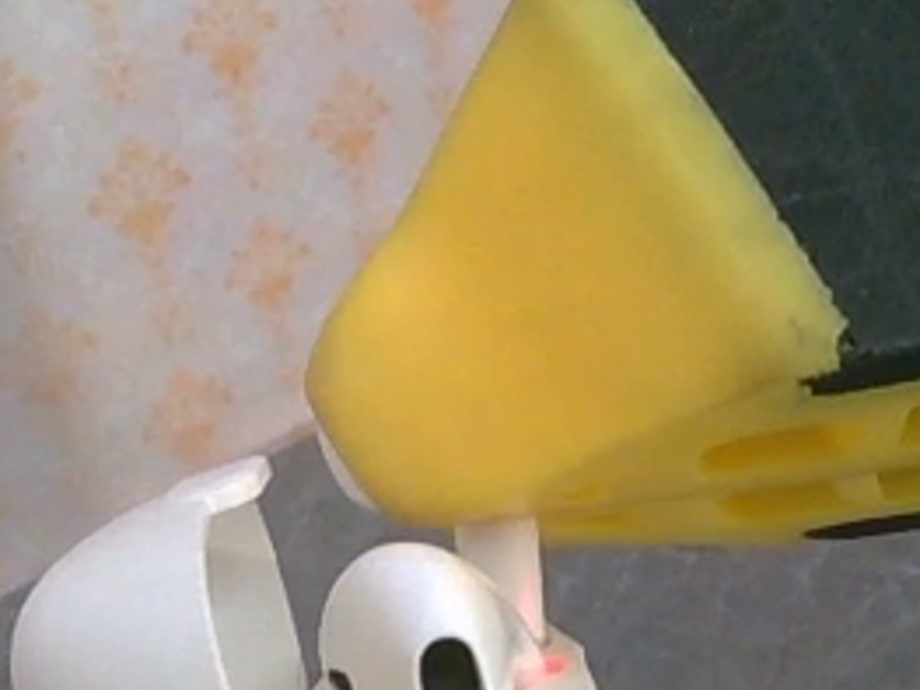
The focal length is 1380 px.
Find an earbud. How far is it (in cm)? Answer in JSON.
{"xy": [425, 642], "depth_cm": 7.6}
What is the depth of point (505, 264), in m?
0.09
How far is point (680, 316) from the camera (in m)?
0.08
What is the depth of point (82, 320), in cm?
67.5
